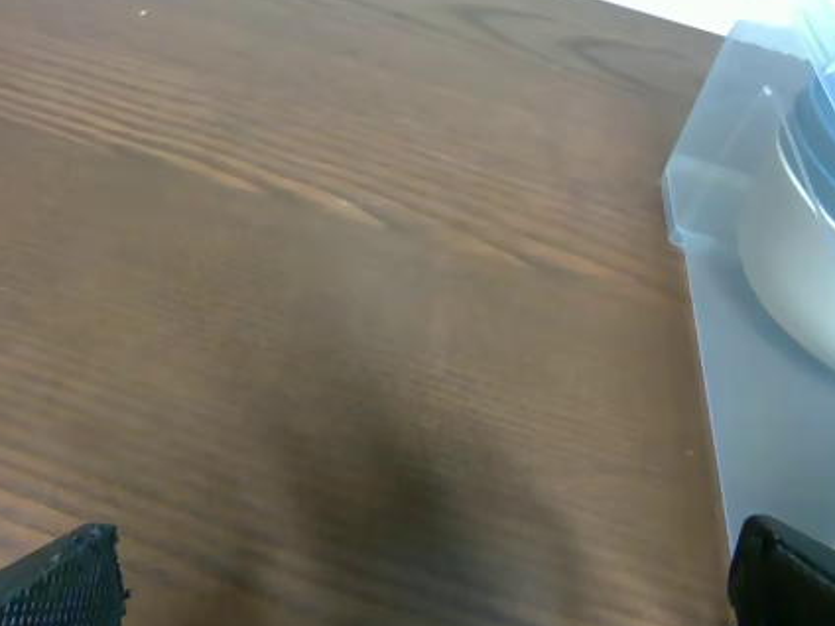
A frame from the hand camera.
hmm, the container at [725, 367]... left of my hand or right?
right

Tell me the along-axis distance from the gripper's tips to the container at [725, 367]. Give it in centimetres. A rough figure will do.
19

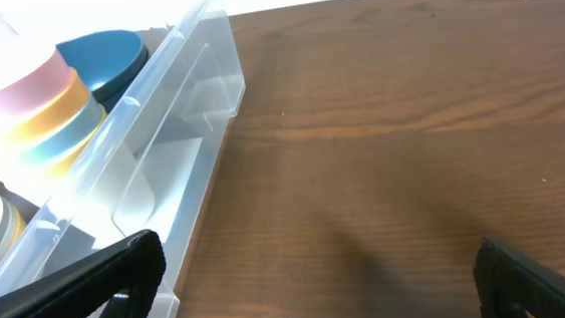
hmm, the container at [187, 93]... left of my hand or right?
left

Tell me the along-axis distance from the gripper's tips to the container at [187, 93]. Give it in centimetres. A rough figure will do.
18

